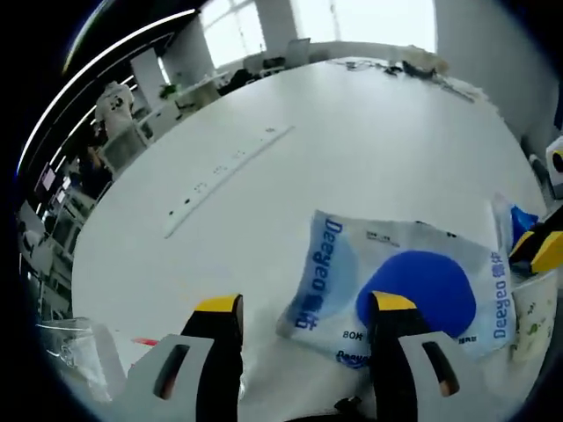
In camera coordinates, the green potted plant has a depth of 1.953 m.
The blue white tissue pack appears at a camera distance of 0.150 m.
